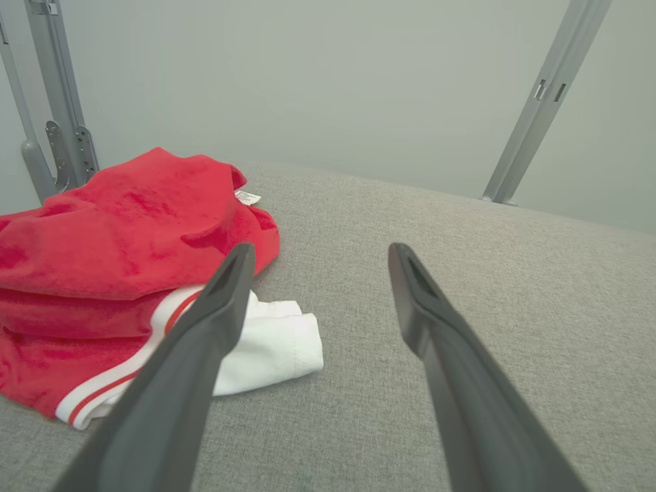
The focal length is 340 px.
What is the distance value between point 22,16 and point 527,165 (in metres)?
1.097

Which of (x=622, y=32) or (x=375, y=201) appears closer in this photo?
(x=375, y=201)

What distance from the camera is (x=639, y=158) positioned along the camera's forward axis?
71.5cm

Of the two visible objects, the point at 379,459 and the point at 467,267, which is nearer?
the point at 379,459

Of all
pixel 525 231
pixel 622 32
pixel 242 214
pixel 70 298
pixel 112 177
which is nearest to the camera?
pixel 70 298

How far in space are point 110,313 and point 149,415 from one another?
145 millimetres

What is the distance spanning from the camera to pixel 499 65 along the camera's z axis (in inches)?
24.91

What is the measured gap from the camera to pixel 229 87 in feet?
2.263

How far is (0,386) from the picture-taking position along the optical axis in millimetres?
166

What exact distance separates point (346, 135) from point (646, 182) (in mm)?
678

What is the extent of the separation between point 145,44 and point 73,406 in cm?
74.4

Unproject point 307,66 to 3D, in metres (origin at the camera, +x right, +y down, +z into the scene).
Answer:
(-0.040, -0.364, 0.657)

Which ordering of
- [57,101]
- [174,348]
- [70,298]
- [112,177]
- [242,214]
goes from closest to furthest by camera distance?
[174,348] < [70,298] < [112,177] < [242,214] < [57,101]

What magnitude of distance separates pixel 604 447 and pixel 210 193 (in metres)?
0.299

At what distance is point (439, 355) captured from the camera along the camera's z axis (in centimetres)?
7.2

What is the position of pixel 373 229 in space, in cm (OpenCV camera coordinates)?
(4.6, -1.7, 34.0)

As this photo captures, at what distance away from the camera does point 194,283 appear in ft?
0.617

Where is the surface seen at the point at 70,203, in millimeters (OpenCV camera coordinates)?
(-162, -26, 197)

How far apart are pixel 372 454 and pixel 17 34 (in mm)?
908

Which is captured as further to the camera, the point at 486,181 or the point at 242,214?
the point at 486,181

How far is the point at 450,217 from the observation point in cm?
39.3

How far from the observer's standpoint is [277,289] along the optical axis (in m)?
0.255

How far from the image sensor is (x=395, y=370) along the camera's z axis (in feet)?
0.715
